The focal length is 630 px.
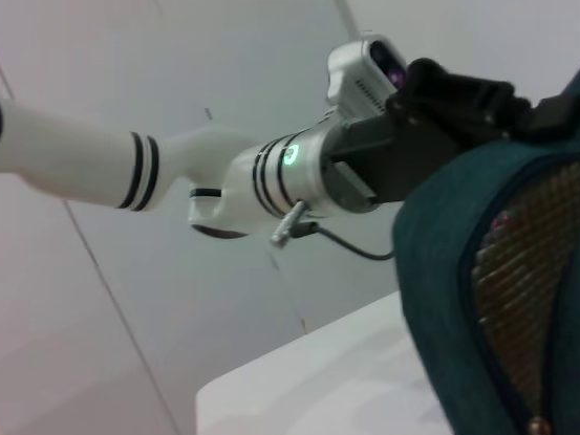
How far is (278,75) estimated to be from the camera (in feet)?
4.44

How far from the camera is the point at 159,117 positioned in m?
1.35

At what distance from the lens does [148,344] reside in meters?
1.43

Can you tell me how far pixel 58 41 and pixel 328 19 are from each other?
0.55 metres

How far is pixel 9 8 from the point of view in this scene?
1.30m

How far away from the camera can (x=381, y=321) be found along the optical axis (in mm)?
697

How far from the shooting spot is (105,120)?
52.87 inches

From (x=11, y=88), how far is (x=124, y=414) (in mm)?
741

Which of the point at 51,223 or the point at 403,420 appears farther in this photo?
the point at 51,223

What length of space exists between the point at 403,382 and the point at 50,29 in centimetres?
109.4

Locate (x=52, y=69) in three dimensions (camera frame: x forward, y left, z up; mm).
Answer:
(1319, 480, 300)

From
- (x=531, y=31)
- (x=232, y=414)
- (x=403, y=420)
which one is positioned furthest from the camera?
(x=531, y=31)

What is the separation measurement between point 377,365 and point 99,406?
1.03 meters

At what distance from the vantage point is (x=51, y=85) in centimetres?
132.3

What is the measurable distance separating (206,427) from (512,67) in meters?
0.61

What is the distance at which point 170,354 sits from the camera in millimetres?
1436

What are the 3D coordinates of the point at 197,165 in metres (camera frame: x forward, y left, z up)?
(0.546, 0.079, 0.045)

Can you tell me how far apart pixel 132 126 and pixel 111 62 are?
13.4 centimetres

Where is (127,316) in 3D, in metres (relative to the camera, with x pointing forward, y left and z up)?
(1.415, 0.356, -0.217)

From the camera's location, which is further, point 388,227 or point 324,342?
point 388,227

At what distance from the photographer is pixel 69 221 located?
137.9 centimetres

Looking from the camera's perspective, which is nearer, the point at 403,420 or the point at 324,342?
the point at 403,420

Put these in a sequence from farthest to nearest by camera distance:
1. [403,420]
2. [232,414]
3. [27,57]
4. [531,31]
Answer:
[27,57], [531,31], [232,414], [403,420]
